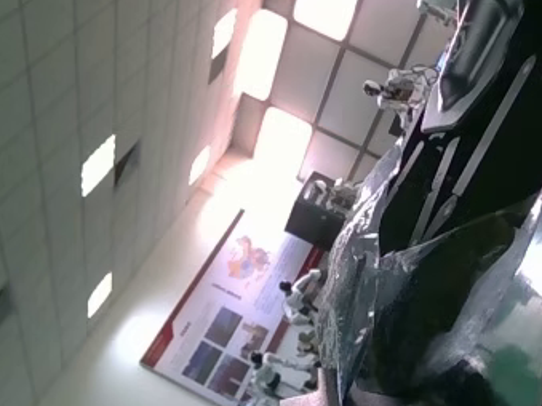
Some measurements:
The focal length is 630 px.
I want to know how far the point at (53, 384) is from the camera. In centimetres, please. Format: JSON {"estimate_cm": 833.6}
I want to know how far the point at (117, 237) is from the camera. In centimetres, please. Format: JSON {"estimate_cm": 796.7}
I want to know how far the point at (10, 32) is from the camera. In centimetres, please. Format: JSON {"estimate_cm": 429.2}
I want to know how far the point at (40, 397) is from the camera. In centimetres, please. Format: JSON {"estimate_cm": 807.6}
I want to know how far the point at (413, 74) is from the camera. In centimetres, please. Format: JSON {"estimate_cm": 633.8}
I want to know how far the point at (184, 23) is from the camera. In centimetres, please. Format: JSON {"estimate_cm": 676.7}
